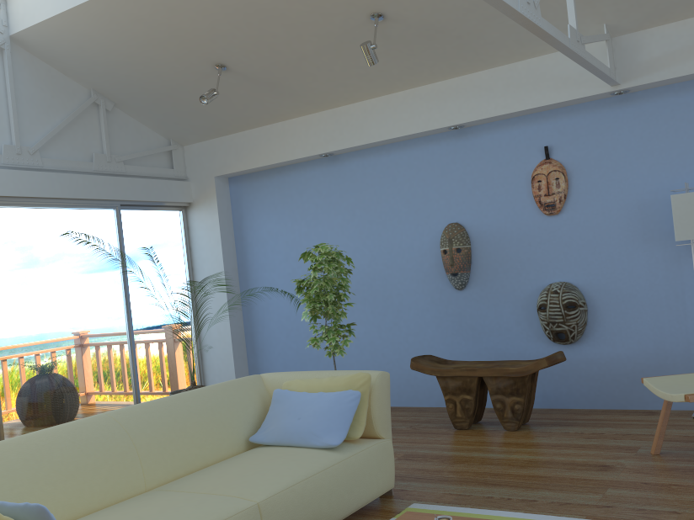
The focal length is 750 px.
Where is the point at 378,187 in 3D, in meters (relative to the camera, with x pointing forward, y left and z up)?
(6.32, -0.26, 0.61)

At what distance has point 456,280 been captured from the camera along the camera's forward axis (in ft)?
19.4

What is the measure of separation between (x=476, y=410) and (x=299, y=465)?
7.47ft

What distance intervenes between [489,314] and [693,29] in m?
2.39

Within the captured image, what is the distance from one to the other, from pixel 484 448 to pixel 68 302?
135 inches

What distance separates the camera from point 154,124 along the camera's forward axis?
6.81 meters

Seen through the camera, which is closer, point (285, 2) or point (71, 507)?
point (71, 507)

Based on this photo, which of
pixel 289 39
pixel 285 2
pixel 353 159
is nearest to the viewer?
pixel 285 2

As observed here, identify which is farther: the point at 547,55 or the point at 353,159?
the point at 353,159

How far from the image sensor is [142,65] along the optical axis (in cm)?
589

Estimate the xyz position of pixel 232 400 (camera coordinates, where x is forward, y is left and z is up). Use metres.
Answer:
(3.82, 0.59, -0.73)

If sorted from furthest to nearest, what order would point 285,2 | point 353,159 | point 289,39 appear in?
point 353,159 > point 289,39 > point 285,2

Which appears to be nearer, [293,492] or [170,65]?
[293,492]

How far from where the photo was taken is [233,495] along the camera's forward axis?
9.58 feet

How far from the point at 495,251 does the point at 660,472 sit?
7.64 ft

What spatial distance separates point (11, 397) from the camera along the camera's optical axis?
17.6 feet

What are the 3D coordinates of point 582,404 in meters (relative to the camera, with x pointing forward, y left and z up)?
(5.51, -1.72, -1.06)

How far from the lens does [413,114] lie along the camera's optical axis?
232 inches

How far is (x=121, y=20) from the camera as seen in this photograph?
5.36m

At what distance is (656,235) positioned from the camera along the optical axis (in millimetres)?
5210

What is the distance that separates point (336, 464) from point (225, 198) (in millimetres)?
4206

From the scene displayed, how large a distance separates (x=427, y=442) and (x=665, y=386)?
5.18 feet

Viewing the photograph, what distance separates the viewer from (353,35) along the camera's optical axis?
532 centimetres
